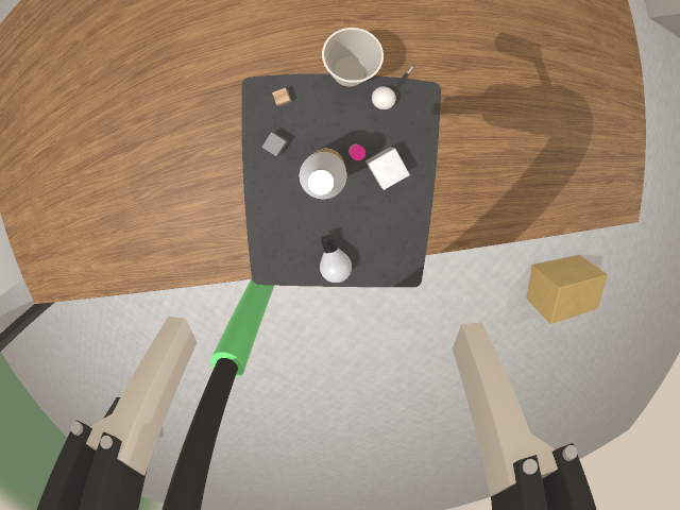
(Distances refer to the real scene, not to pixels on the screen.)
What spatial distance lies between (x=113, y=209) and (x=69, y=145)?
212mm

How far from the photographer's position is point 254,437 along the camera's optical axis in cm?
185.5

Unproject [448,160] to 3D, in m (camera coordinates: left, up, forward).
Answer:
(-0.199, 0.171, 0.492)

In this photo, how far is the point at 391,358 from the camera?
1.519 metres

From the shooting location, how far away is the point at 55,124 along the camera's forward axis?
1.374 feet

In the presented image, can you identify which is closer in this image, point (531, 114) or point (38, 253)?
point (531, 114)

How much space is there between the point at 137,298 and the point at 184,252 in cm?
116.2

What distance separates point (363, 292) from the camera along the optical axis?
1348mm

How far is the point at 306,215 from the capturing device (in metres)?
0.531

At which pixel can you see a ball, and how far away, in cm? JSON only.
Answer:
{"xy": [384, 98], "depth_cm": 41.5}

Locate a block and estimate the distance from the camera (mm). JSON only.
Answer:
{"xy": [387, 168], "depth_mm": 450}

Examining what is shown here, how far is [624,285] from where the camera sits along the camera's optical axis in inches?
54.80

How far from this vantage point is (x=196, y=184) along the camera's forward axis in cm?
50.2

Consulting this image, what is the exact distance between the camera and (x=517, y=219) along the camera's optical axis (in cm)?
53.7

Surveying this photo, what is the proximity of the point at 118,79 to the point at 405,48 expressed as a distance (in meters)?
0.565

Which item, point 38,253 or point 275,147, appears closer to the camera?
point 275,147

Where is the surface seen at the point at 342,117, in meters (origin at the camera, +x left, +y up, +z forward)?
(-0.005, 0.234, 0.463)

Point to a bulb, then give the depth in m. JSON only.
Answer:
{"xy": [334, 261], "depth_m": 0.513}

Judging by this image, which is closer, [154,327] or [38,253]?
[38,253]

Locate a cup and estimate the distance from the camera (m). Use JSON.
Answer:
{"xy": [352, 55], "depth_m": 0.412}

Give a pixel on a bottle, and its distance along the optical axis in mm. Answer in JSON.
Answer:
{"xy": [323, 176], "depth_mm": 331}

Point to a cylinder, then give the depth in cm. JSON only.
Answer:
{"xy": [357, 152], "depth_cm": 43.2}

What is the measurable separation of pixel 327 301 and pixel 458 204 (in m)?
0.939
